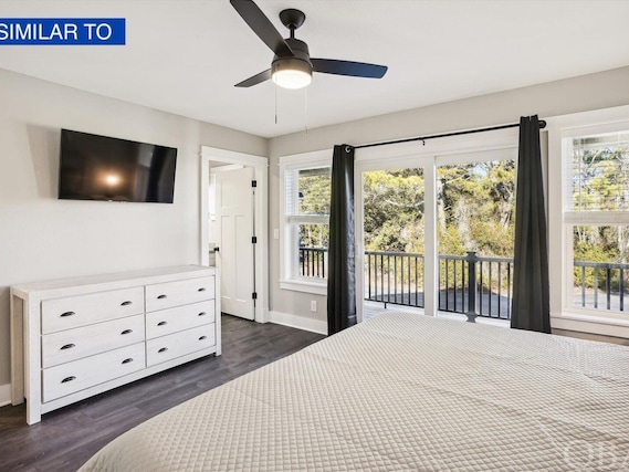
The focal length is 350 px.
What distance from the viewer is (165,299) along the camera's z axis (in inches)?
124

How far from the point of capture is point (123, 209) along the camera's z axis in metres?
3.35

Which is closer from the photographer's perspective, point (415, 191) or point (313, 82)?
point (313, 82)

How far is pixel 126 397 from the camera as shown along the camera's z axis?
9.17 ft

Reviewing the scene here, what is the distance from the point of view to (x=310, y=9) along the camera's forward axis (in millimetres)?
1894

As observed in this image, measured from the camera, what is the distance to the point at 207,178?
404 cm

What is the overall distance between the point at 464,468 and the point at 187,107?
3.60 metres

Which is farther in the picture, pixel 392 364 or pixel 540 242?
pixel 540 242

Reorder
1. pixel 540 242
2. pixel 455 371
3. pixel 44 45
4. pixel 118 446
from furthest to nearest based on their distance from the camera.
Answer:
pixel 540 242, pixel 44 45, pixel 455 371, pixel 118 446

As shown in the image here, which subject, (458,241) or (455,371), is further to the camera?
(458,241)

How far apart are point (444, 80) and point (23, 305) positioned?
3555 millimetres

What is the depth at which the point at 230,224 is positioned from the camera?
16.4 ft

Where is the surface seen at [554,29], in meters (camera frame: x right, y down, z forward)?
(1.42, -1.22, 2.05)

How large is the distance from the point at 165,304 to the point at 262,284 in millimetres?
1676

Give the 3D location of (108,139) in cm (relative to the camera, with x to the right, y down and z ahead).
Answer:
(-176, -83, 311)

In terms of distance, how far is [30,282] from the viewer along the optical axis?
2.78 m

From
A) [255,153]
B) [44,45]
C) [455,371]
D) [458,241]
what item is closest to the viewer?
[455,371]

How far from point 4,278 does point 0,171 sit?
2.54 feet

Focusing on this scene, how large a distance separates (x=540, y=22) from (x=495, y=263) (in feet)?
6.69

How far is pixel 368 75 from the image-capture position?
6.66 ft

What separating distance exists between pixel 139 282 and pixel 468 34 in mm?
2985

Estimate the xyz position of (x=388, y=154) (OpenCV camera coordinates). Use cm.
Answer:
(78, -85, 367)

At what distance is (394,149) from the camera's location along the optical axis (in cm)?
363
